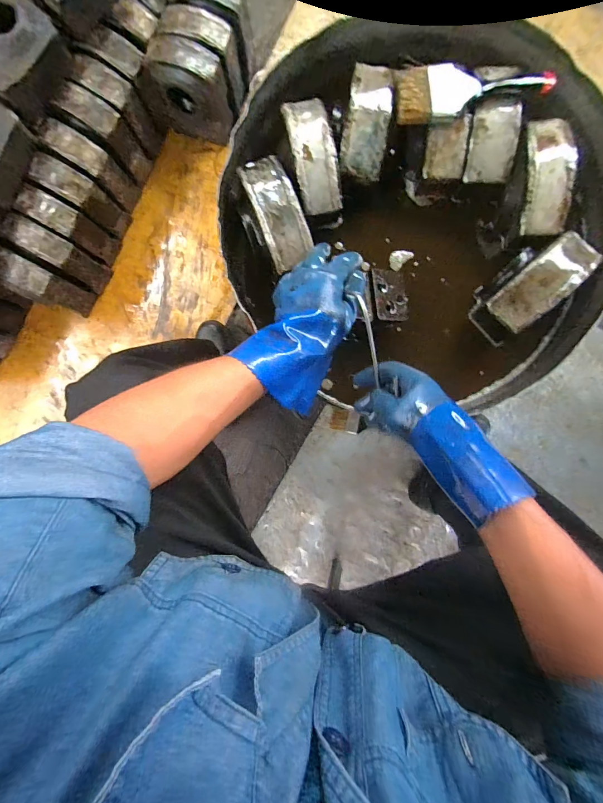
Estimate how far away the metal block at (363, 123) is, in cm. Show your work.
Opposite edges: (378, 66), (358, 181)
Physical size across the line of sight ~ 16.8 cm
Apparent size = sqrt((378 - 358)**2 + (181 - 66)**2) = 117 px
Focal length ~ 320 px
Depth = focal length * physical size / apparent size = 320 * 16.8 / 117 = 45.9 cm
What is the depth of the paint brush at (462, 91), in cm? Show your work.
Opposite edges: (395, 97), (556, 82)
Physical size across the line of sight ~ 21.5 cm
Apparent size = sqrt((556 - 395)**2 + (97 - 82)**2) = 162 px
Depth = focal length * physical size / apparent size = 320 * 21.5 / 162 = 42.5 cm
